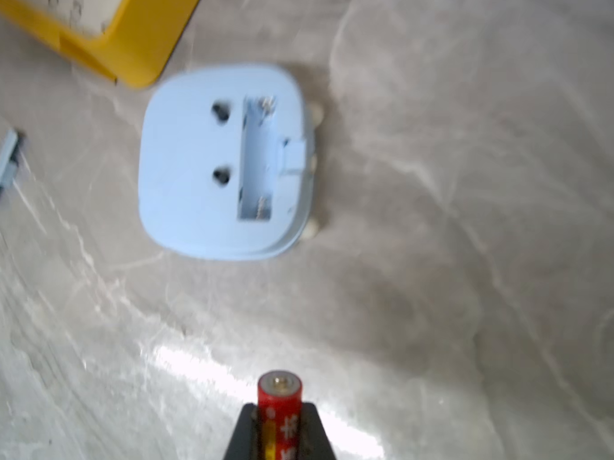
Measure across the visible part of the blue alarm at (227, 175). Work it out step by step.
True span ~ 9.1 cm
Opposite edges: (227, 65), (227, 260)
Apparent span = 260 - 65 = 195 px
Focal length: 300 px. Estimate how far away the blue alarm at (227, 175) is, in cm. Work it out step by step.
Depth = focal length * true span / apparent span = 300 * 9.1 / 195 = 14.0 cm
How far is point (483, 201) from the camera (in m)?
0.156
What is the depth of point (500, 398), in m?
0.150
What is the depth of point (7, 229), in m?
0.232
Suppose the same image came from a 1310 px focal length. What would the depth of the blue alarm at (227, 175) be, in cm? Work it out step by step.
Depth = focal length * true span / apparent span = 1310 * 9.1 / 195 = 61.1 cm
